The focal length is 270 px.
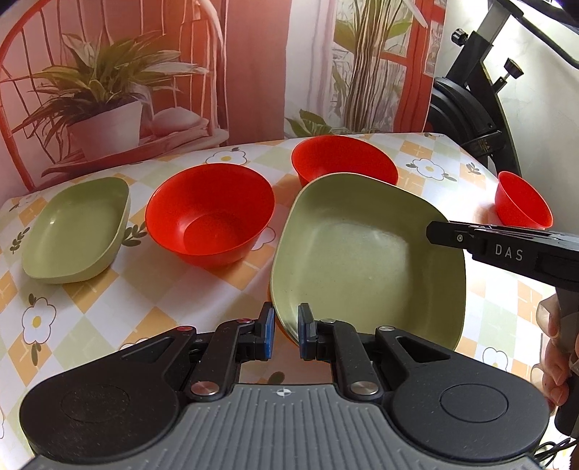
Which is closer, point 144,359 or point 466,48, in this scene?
point 144,359

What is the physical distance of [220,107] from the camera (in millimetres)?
453

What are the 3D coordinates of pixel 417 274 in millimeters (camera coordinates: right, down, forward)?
(112, 25, 208)

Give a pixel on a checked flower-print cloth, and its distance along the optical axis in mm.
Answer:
(181, 300), 229 mm

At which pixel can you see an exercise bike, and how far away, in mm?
(466, 109), 549 mm

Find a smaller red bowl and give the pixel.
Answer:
(520, 199)

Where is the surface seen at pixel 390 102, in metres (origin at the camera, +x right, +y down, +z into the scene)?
(0.254, -0.339, 0.548)

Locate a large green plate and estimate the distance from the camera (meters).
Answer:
[365,253], 0.210 meters

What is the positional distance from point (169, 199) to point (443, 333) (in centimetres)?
27.5

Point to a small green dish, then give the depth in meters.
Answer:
(75, 231), 0.267 meters

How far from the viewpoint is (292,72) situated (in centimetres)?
44.0

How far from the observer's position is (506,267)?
0.114 m

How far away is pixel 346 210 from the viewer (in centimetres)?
21.8

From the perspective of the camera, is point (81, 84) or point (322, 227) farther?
point (81, 84)

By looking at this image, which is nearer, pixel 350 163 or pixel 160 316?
pixel 160 316

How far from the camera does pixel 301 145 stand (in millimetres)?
302

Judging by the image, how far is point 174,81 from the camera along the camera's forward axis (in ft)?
1.211

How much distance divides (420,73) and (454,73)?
0.571ft

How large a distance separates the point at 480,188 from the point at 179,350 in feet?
1.579

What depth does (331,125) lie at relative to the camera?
0.559 metres

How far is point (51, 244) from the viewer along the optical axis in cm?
25.1

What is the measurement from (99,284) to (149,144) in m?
0.309
